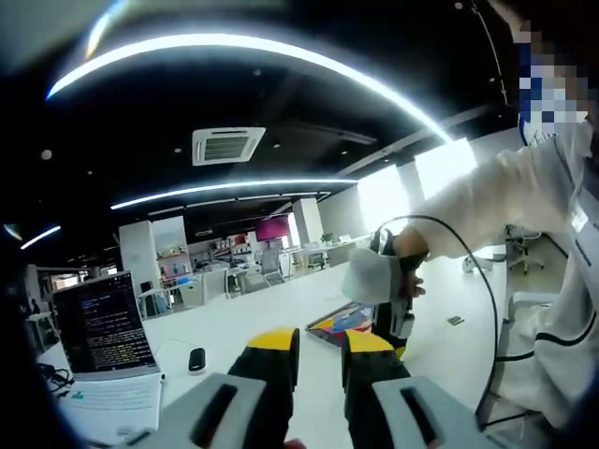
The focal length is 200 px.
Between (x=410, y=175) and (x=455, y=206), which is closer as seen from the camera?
(x=455, y=206)

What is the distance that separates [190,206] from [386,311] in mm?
5364

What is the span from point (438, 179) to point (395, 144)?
3.903ft

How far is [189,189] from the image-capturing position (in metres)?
3.15

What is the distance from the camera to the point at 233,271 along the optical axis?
10.616 ft

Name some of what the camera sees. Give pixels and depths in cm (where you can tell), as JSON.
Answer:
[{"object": "pattern sheet", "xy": [339, 322], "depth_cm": 45.6}, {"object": "paper", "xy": [112, 404]}, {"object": "laptop", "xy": [101, 325]}, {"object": "mouse", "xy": [195, 360], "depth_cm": 34.2}]

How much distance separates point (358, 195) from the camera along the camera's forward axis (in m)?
5.13

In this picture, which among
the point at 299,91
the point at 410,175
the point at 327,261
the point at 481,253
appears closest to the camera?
the point at 481,253

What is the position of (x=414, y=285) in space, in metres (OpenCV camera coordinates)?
(0.151, 0.072, 0.263)

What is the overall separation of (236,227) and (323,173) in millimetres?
2794

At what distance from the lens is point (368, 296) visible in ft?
0.81

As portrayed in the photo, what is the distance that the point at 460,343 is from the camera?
0.24 m

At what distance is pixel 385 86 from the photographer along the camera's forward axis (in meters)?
1.66

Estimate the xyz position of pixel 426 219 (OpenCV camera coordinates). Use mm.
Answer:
(160, -26, 247)

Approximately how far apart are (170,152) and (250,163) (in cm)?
148.6

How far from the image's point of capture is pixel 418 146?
3.49 metres

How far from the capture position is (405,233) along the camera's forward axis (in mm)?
271

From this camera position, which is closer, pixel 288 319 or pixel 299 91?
pixel 288 319
